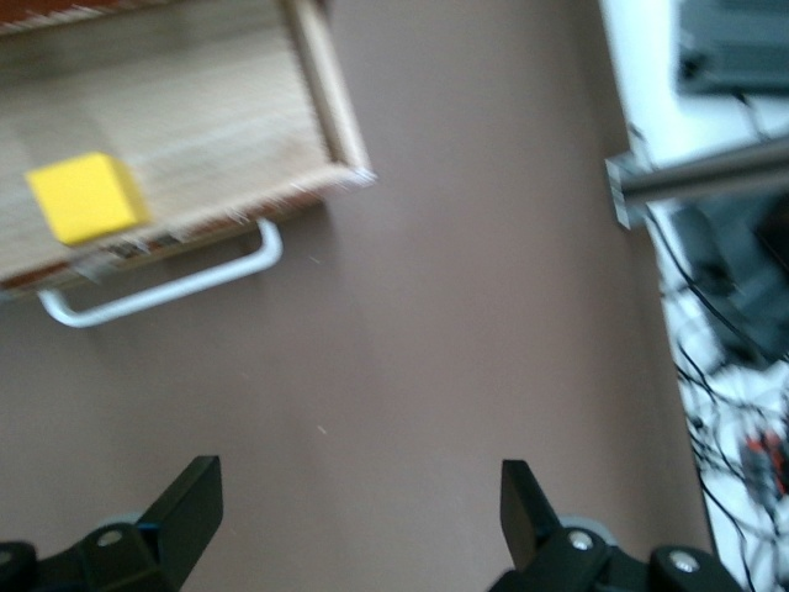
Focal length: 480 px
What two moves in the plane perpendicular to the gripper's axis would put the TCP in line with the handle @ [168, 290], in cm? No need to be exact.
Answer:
left by 17; up by 4
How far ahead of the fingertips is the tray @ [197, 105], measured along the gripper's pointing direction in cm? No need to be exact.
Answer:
23
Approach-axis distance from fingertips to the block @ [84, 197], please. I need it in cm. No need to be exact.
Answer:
16
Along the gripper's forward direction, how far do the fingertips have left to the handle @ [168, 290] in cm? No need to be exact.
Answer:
23
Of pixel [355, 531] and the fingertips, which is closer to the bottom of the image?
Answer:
pixel [355, 531]
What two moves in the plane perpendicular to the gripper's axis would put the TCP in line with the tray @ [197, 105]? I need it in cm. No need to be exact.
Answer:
left by 14; up by 18
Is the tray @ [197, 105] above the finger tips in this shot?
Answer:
yes
